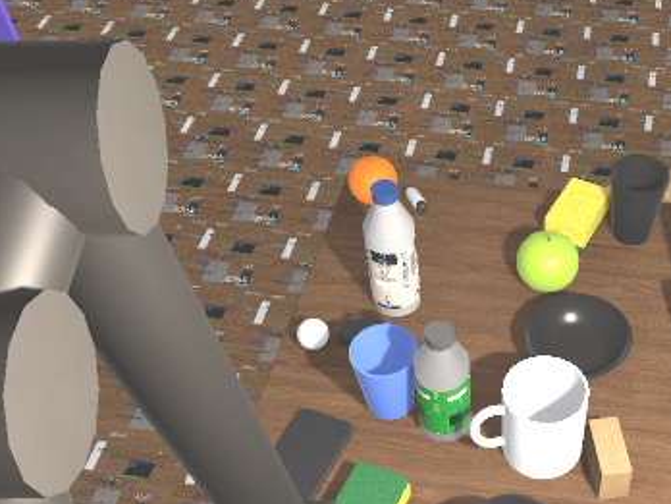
* **the spot at [328, 454] depth estimate:** 1007 mm
* **closer: the spot at [251, 497] or the spot at [386, 213]:** the spot at [251, 497]
* **depth margin the spot at [299, 124] over the bottle at [442, 383]:** 1855 mm
* **Euclidean distance the spot at [627, 217] to the bottle at [442, 383]:** 380 mm
* **the spot at [635, 197] observed depth:** 1110 mm
